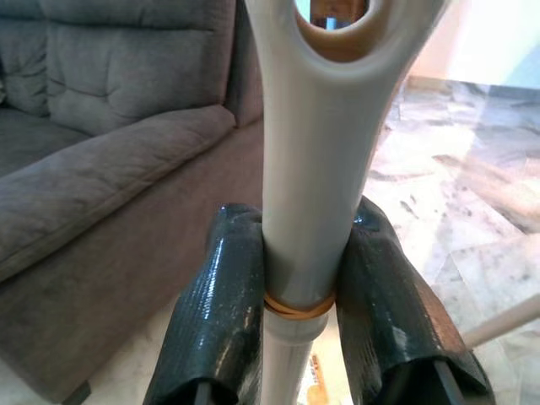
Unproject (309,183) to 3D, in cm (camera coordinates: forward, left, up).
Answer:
(6.5, -0.7, 0.3)

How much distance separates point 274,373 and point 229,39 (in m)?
0.85

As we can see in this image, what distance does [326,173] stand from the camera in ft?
0.21

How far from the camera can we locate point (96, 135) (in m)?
1.00

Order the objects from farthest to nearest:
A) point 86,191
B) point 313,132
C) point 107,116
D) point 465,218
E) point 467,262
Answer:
point 465,218 > point 467,262 > point 107,116 > point 86,191 > point 313,132

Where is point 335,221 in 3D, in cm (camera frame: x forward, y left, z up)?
(7.1, -1.3, -0.4)

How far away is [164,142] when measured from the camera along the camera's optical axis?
761mm

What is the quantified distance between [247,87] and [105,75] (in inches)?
15.40

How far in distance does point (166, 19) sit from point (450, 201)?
3.937 ft

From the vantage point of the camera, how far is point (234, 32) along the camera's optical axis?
85.2 cm

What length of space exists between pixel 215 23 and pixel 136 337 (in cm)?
83.6

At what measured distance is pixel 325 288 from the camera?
0.09m

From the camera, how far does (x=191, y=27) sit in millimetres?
803

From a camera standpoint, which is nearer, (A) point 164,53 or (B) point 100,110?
(A) point 164,53

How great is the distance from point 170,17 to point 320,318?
34.86 inches

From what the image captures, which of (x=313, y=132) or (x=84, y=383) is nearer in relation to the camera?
(x=313, y=132)

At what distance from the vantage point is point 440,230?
124.7 centimetres

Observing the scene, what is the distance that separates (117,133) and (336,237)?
80.7 centimetres

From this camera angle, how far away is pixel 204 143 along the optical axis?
0.81m

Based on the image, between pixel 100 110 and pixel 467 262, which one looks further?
pixel 467 262

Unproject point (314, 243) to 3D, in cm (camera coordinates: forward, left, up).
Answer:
(7.4, -0.9, -0.9)

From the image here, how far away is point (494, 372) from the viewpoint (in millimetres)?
832

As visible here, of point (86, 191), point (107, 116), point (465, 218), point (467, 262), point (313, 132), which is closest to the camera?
point (313, 132)
